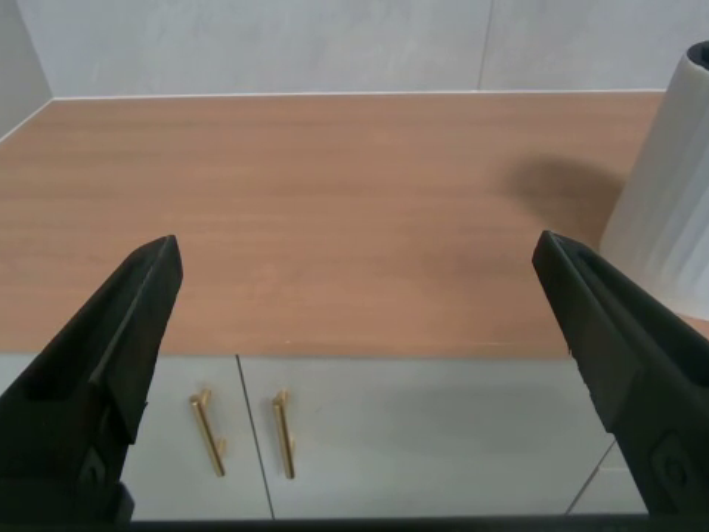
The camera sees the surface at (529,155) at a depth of 27.5 inches.
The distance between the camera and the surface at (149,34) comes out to 32.4 inches.
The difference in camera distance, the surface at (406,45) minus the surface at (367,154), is 5.9 inches.
